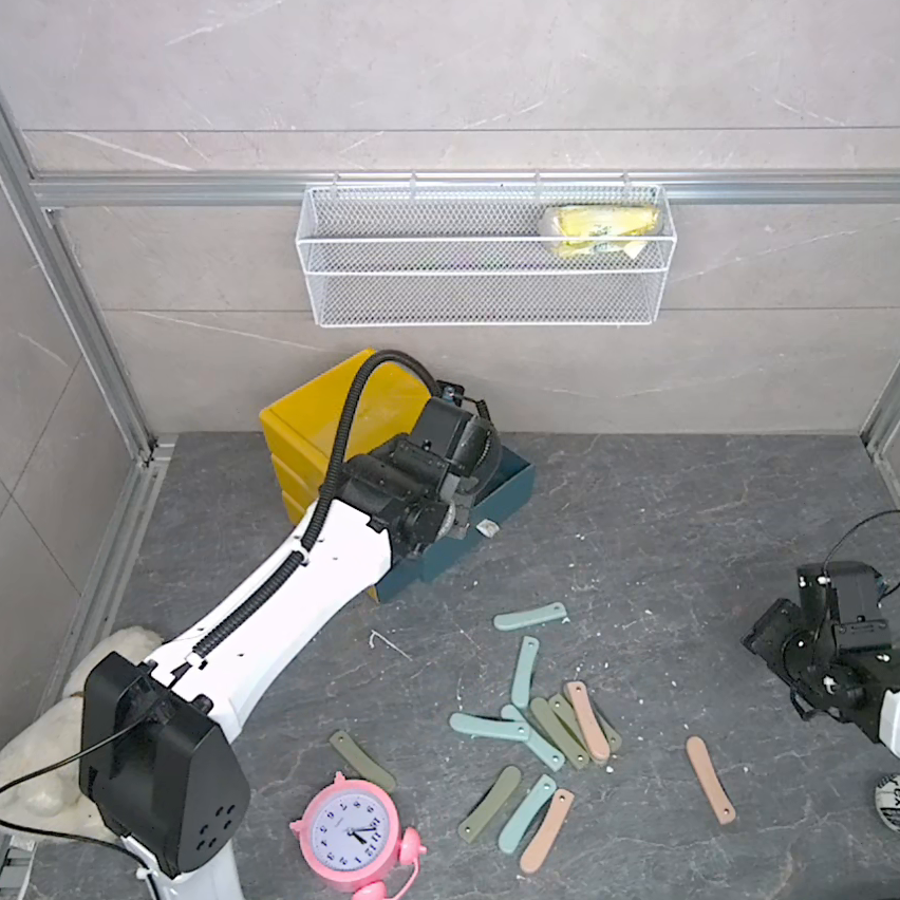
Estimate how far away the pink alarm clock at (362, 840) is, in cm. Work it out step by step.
Actual size ≈ 14.3 cm
Opposite edges: (313, 792), (410, 889)
Size in pixels = √((410 - 313)² + (889 - 792)²) = 137 px
Focal length ≈ 770 px
Distance = focal length · actual size / size in pixels = 770 · 14.3 / 137 = 80.4 cm
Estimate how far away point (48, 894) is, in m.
0.811
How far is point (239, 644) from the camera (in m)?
0.488
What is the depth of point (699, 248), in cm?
101.1
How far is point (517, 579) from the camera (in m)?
1.063
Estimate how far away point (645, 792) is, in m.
0.874
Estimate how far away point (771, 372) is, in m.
1.168
